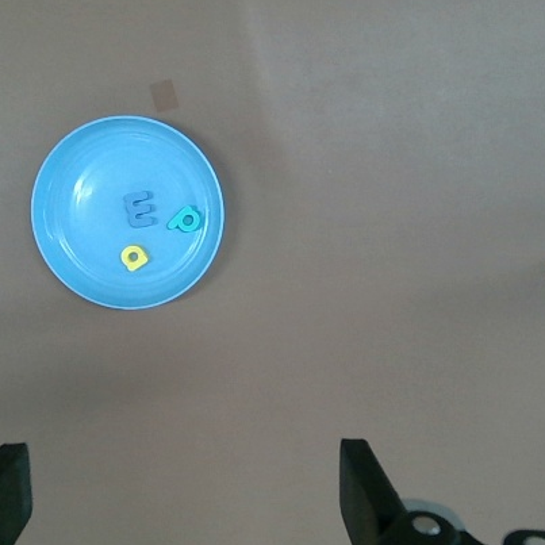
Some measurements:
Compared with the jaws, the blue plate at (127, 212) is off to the left.
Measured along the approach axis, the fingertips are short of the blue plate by 39.9 cm.
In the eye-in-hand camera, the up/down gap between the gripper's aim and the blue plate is 7.0 cm up.
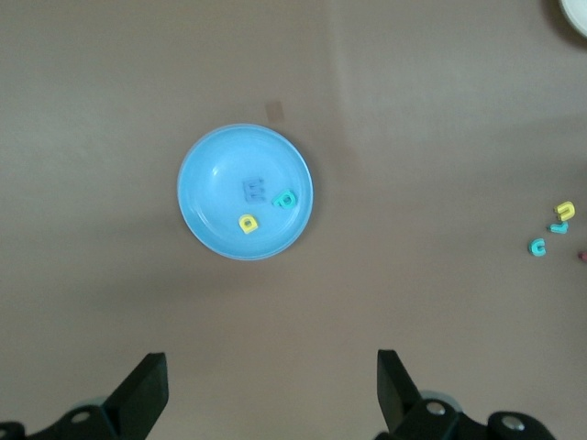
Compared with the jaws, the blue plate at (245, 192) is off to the left.
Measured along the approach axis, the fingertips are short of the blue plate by 38.4 cm.
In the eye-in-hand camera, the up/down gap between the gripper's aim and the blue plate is 7.6 cm up.
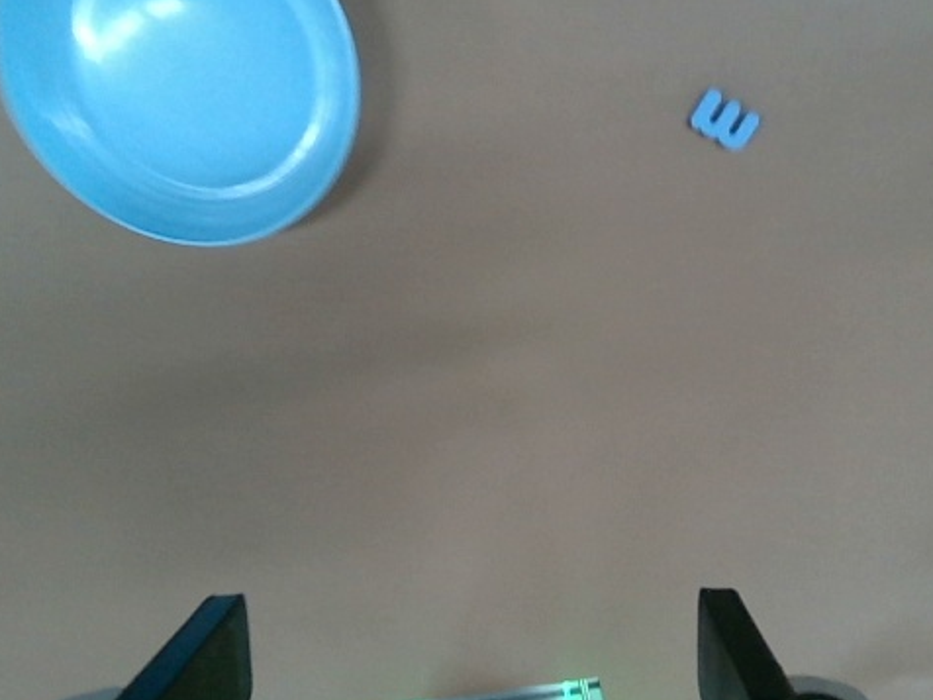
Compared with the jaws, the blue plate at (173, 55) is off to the left.
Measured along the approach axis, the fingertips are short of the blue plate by 28.6 cm.
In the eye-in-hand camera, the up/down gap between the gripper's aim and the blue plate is 18.8 cm up.
